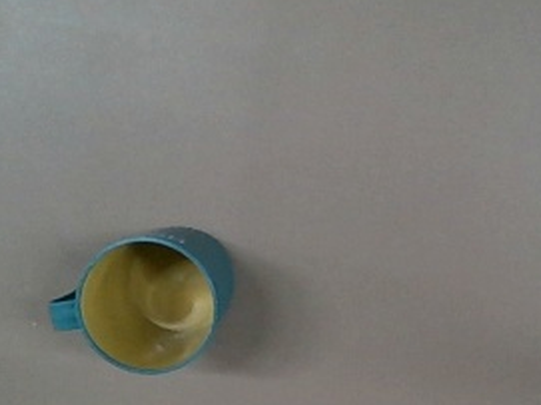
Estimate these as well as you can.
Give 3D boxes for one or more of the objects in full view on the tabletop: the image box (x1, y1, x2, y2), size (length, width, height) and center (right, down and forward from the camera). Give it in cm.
blue mug: [50, 227, 234, 375]; [9.1, 8.9, 8.9]; [-7.3, 5.6, 50.4] cm

